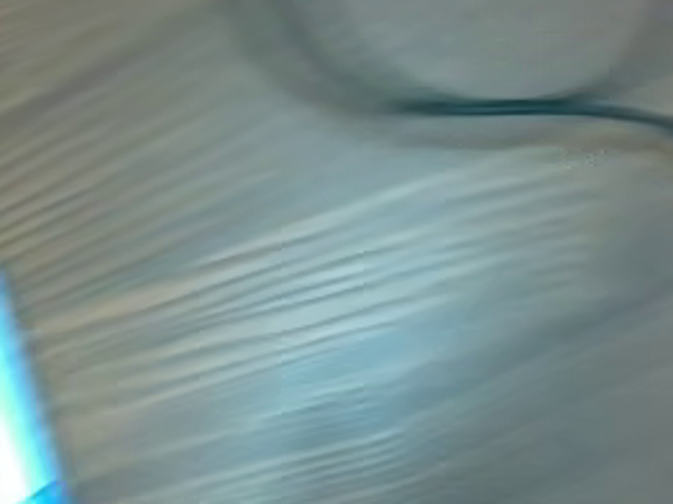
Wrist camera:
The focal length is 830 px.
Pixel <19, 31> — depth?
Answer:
I'd say 37.4cm.
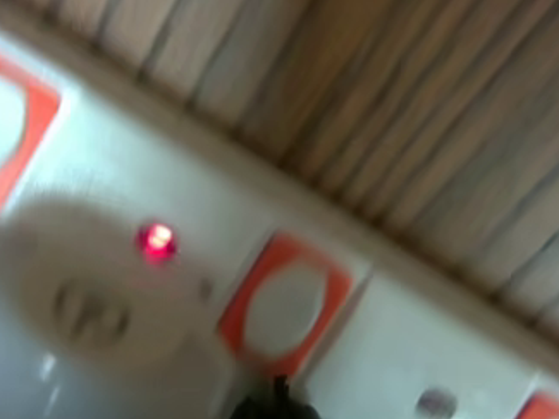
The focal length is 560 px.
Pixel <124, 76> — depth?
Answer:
I'd say 10.3cm.
